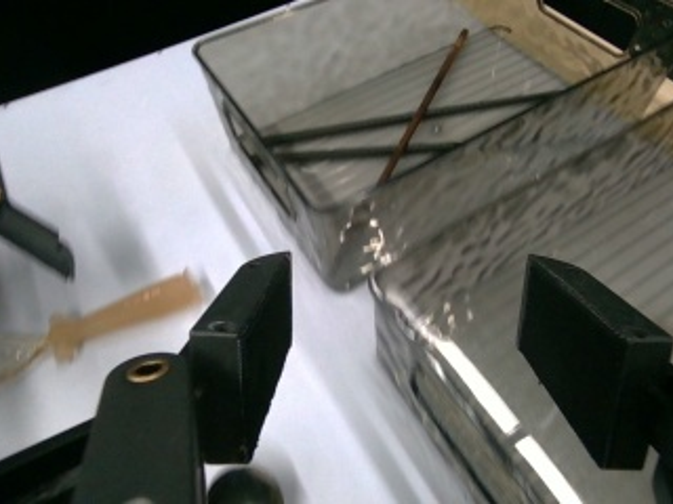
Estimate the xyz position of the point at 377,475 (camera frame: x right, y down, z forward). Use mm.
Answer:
(19, 101, 205)

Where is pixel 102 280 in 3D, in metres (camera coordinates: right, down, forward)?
(-0.139, 0.017, 0.280)

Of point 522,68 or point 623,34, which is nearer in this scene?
point 623,34

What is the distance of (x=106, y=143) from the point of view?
0.347m

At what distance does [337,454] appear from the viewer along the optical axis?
212 mm

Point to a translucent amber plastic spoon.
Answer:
(114,309)

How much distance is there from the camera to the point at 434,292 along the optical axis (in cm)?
22.7

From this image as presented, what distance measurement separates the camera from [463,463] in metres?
0.176

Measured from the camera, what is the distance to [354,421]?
0.219m

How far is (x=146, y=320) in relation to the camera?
26.1cm

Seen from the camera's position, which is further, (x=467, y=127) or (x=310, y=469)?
(x=467, y=127)

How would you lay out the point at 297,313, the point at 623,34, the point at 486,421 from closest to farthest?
1. the point at 486,421
2. the point at 297,313
3. the point at 623,34

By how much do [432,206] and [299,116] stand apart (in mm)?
153

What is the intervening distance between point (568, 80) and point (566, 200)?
157 millimetres

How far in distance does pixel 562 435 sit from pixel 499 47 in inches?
11.96

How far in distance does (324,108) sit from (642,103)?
21.7 cm

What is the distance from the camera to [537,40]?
355mm

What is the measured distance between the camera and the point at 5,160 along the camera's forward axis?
34.7cm
